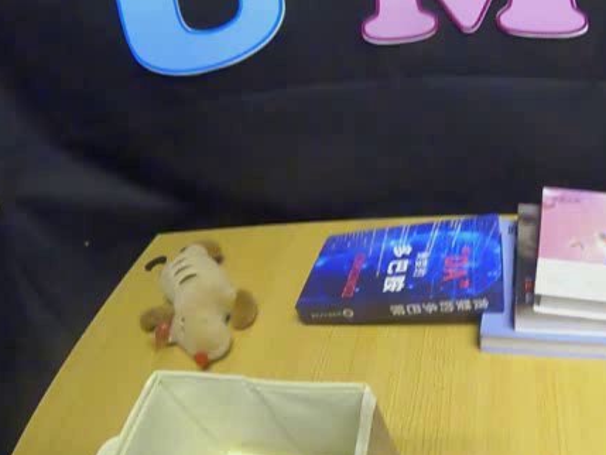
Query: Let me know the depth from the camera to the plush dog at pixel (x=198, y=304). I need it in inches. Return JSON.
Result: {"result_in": 24.8}
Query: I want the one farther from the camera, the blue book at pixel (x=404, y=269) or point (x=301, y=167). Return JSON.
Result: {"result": "point (x=301, y=167)"}
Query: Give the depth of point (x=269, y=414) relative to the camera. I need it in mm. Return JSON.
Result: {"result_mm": 346}
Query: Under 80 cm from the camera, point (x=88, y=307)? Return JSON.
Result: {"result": false}
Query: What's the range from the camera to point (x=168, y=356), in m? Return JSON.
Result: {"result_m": 0.646}
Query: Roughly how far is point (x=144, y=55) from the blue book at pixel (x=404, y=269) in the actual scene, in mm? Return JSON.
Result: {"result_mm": 659}
